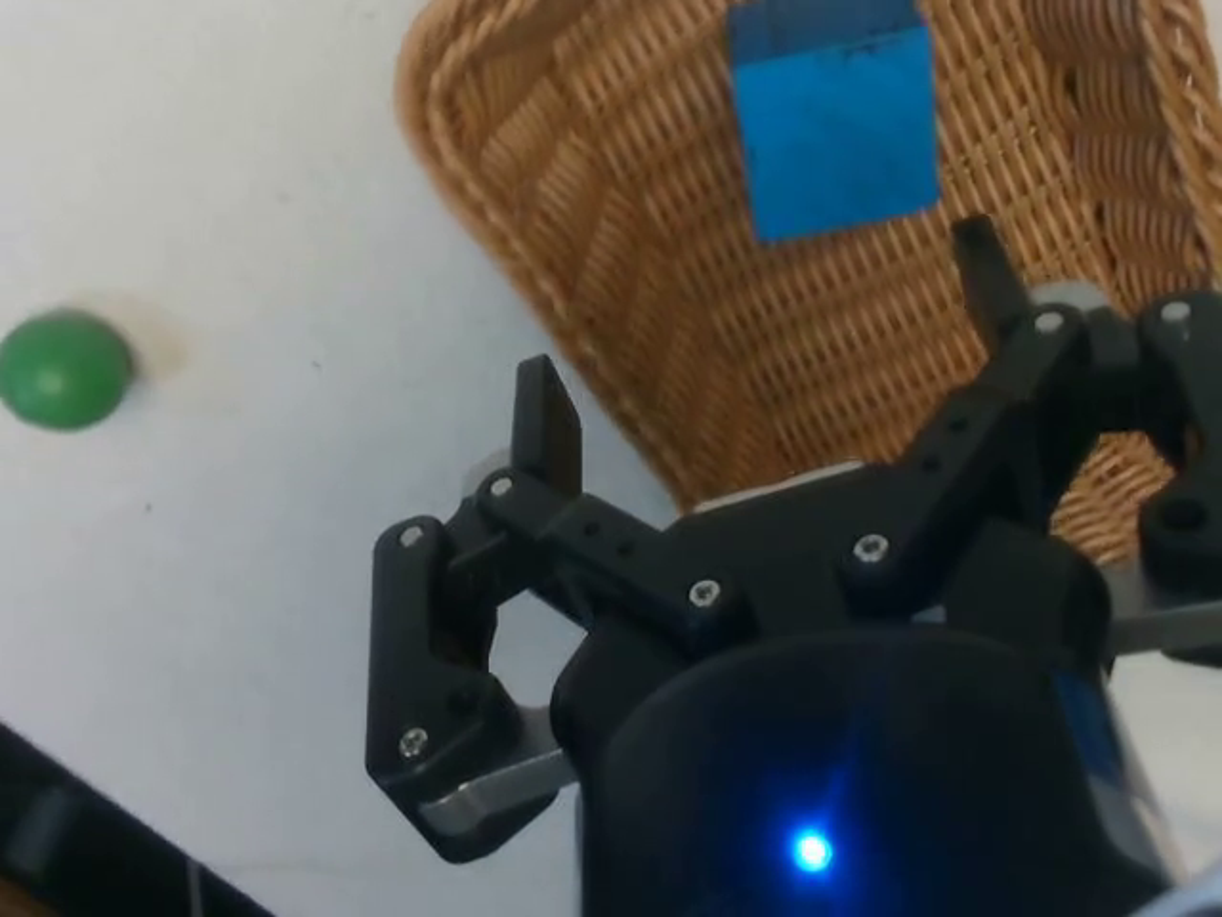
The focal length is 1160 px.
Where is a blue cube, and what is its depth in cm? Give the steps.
Pixel: (833, 115)
Edge pixels: (738, 123), (934, 109)
Size in pixels = √((934 - 738)² + (123 - 109)²) = 196 px
Real size ≈ 4.9 cm
Depth = focal length × real size / size in pixels = 1160 × 4.9 / 196 = 29.0 cm
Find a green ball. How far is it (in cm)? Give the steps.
Pixel: (62, 371)
Edge pixels: (69, 310), (69, 430)
Size in pixels = 430 - 310 = 120 px
Real size ≈ 4.4 cm
Depth = focal length × real size / size in pixels = 1160 × 4.4 / 120 = 42.5 cm
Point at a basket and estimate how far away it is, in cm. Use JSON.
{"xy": [573, 230], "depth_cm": 35.0}
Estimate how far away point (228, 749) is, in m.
0.604
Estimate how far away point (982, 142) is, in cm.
35.7
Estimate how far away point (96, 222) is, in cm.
40.7
